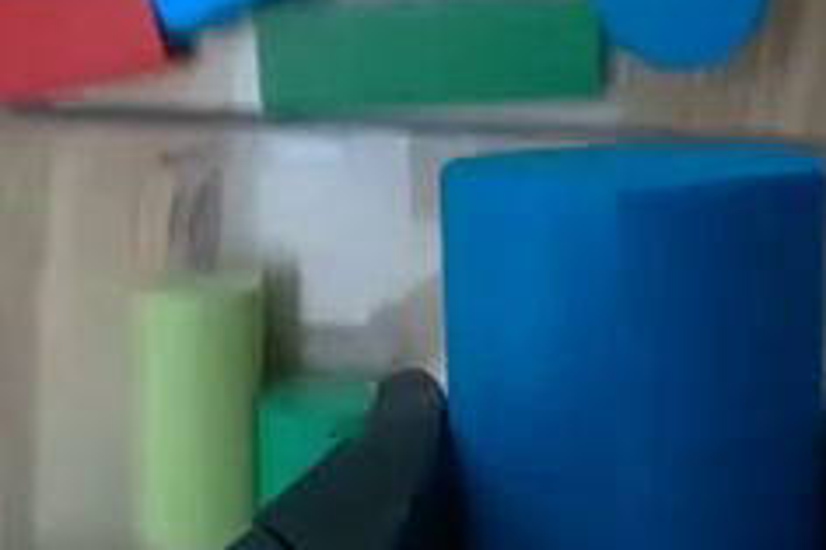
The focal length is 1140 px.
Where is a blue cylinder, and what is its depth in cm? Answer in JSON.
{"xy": [635, 471], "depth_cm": 8.1}
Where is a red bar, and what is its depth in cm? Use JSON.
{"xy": [5, 43], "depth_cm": 24.8}
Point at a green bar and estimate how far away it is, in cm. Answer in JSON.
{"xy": [428, 50], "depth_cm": 24.4}
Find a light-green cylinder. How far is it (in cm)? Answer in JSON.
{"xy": [197, 411], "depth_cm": 24.2}
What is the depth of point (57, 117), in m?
0.267
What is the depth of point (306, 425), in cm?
24.6
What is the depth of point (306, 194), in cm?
26.7
